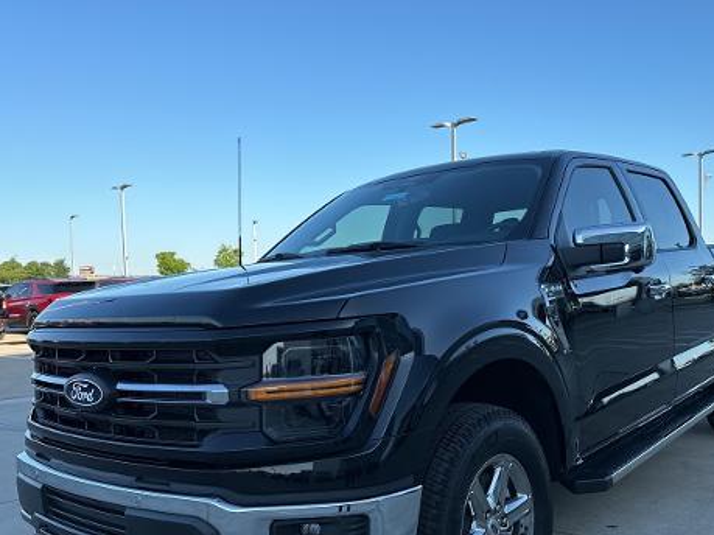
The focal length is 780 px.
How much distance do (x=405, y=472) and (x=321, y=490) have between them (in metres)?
0.27

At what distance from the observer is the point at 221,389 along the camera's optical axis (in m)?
2.37

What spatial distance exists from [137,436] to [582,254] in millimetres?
1966

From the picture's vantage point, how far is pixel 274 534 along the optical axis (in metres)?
2.29

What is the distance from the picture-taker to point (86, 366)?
109 inches

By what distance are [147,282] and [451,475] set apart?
1482 mm

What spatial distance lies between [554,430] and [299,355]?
1.35 m

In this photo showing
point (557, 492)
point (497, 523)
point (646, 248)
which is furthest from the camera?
point (557, 492)

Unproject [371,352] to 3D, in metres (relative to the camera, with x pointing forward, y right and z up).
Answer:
(2.40, 0.04, -0.26)

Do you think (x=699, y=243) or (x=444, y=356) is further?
(x=699, y=243)

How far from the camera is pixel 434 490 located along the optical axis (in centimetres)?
246

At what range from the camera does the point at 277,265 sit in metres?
3.39

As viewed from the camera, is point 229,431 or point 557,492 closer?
point 229,431

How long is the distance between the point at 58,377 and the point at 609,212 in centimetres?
285

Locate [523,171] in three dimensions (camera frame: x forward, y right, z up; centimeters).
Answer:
(379, 82, 47)

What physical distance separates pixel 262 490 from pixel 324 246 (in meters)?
1.89

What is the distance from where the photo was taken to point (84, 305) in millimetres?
2912

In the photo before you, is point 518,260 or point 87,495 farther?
point 518,260

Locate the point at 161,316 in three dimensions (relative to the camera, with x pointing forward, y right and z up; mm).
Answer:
(2532, -633, -159)

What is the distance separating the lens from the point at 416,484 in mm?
2402

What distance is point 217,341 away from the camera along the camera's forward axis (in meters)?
2.38

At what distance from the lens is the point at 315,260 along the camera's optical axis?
3288mm

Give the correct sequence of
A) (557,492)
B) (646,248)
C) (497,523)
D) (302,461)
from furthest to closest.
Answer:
(557,492), (646,248), (497,523), (302,461)
